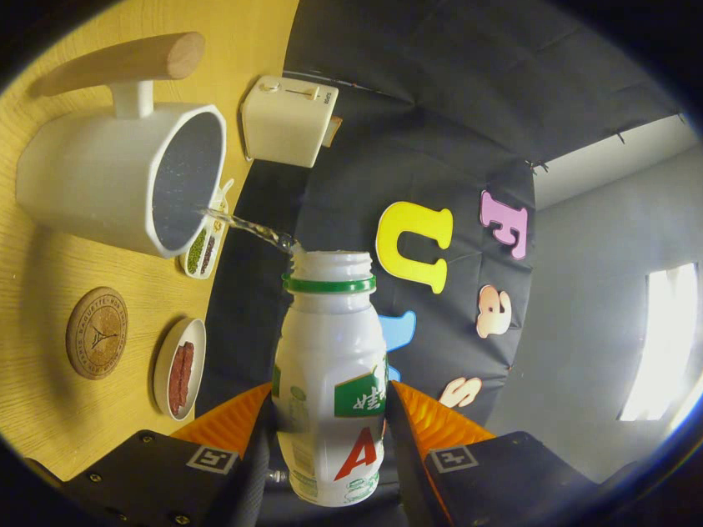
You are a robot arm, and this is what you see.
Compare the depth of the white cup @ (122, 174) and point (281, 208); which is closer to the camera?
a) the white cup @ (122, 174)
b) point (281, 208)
a
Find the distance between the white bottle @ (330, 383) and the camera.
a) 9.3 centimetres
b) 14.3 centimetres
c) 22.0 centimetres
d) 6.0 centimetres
a
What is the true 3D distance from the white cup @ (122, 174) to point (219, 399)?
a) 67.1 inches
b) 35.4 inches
b
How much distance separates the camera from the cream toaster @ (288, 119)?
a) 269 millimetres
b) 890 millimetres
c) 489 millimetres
c
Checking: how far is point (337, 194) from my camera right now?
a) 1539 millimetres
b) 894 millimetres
b
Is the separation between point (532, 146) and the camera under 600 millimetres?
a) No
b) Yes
a
